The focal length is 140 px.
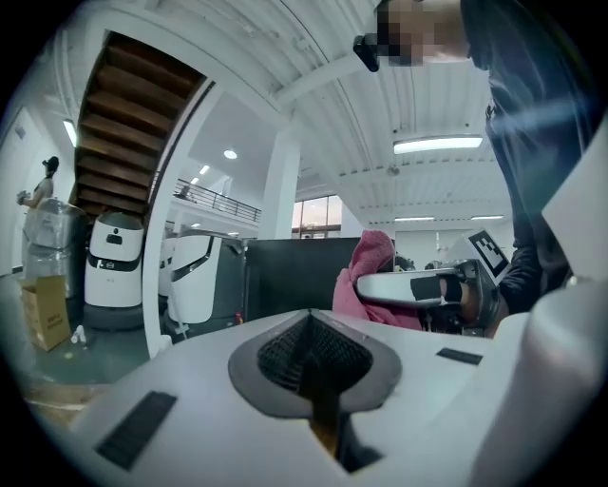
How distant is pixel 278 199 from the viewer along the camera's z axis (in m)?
1.28

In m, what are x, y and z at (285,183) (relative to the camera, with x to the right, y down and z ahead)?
(-0.217, -0.546, 1.335)

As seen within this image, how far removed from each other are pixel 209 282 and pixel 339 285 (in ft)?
4.59

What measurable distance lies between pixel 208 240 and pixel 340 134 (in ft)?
7.09

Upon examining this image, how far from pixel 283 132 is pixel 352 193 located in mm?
2463

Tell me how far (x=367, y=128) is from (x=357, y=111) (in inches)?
12.56

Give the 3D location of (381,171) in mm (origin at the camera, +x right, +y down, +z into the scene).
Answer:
(1385, -1271, 2383)

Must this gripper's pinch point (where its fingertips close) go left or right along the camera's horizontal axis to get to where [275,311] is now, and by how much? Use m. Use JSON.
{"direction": "left", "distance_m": 0.090}

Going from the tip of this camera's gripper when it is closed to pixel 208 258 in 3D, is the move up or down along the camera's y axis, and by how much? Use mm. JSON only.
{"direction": "down", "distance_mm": 121}

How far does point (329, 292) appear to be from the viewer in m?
0.28

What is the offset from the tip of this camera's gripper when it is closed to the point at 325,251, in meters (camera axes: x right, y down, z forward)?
(0.029, -0.027, 0.187)

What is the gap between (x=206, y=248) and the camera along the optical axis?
114.5 centimetres

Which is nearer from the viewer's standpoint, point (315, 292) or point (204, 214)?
point (315, 292)

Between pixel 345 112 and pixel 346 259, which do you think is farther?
pixel 345 112

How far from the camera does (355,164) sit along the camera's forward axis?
2.42 m

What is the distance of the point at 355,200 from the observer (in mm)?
3829

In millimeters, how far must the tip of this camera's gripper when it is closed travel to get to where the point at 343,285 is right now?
42

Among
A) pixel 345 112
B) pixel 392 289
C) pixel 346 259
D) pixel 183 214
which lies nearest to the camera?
pixel 392 289

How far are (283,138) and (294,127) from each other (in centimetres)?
19.5

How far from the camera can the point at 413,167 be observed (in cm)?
208.0

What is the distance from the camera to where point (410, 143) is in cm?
131.8

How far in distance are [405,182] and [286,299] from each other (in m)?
3.54

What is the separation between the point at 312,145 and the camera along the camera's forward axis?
1.83 m

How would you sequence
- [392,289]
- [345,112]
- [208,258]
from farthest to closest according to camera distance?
[345,112] → [208,258] → [392,289]

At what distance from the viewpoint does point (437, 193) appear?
2802mm

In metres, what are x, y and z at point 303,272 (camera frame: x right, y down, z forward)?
(-0.009, 0.075, 0.316)
